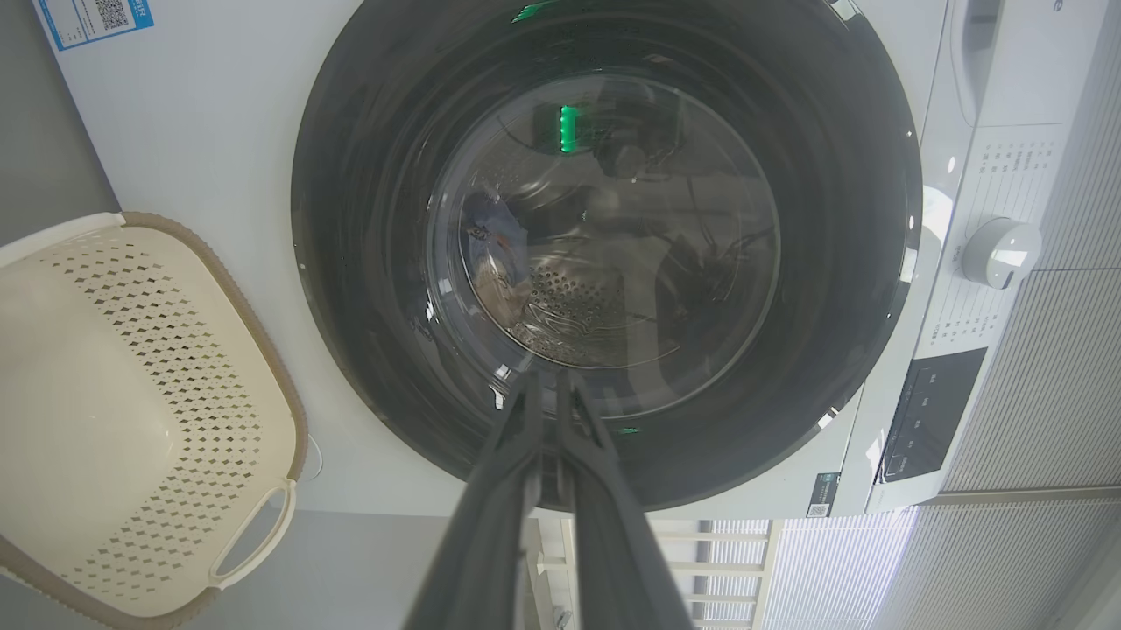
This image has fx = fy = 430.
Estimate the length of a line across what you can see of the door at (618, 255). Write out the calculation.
Actual size ≈ 44.6 cm
Opposite edges: (296, 255), (901, 255)
Size in pixels = 901 - 296 = 605 px
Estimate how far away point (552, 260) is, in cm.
38.1
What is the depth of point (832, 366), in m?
0.33
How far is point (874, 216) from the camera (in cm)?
28.3
